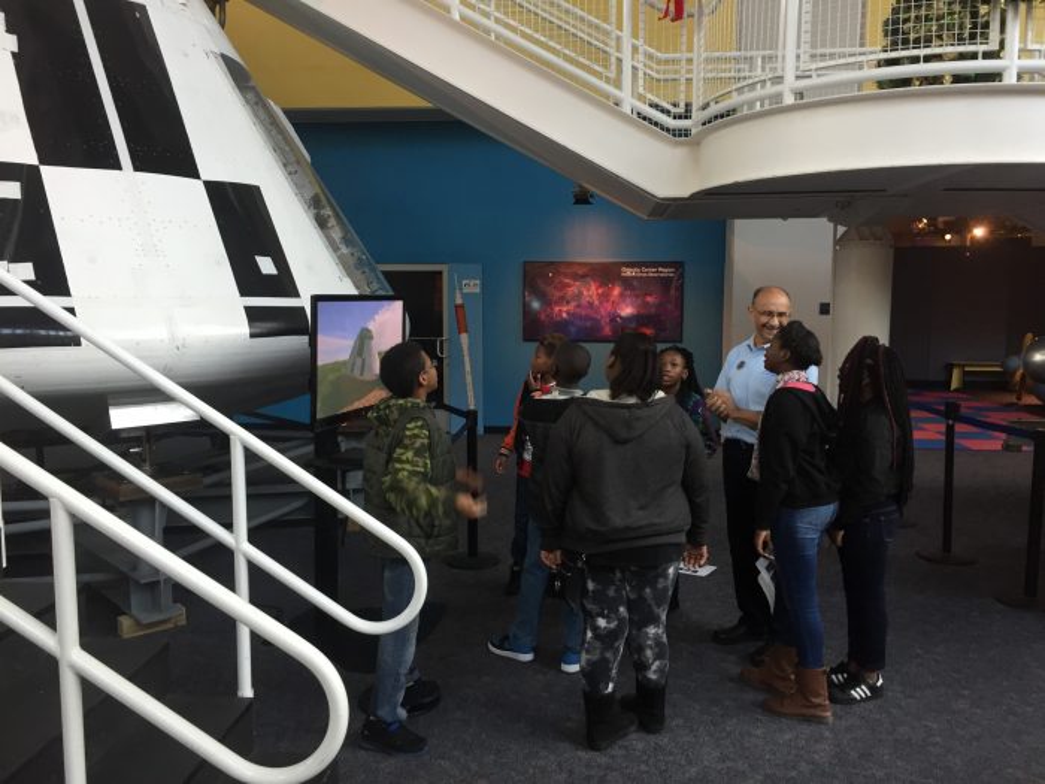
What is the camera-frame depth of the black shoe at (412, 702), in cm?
307.2
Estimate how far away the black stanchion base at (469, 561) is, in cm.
485.2
